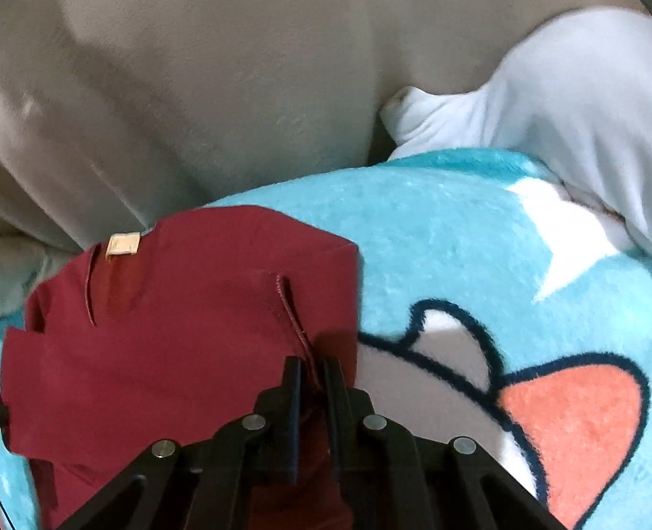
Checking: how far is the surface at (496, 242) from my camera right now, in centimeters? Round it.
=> approximately 16 cm
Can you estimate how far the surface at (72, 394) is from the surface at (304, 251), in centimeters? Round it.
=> approximately 21 cm
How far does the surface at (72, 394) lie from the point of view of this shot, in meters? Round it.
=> approximately 0.14 m
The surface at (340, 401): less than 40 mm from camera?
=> no
